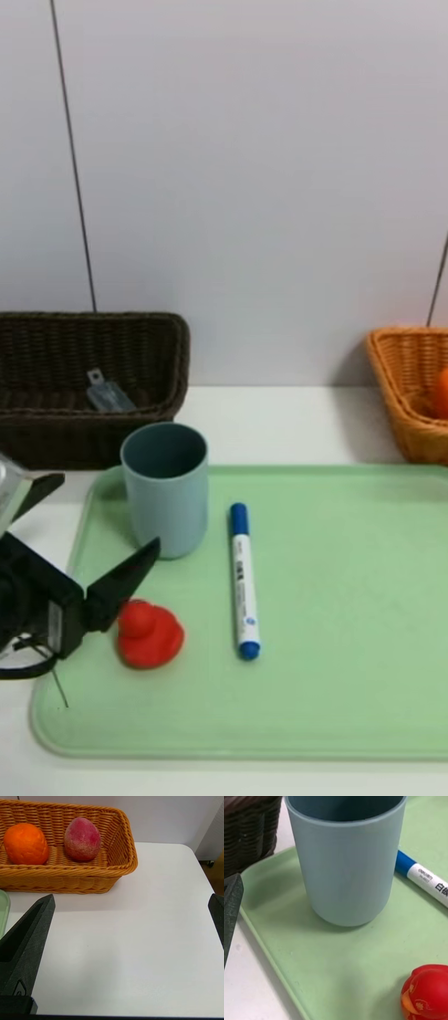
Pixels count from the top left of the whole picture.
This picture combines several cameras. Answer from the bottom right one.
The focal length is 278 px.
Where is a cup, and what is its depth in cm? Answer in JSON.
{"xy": [346, 844], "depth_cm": 15.3}
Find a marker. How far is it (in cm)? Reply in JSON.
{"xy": [427, 880], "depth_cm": 23.4}
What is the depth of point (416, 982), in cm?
16.3
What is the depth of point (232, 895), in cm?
10.8
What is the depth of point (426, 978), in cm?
16.1
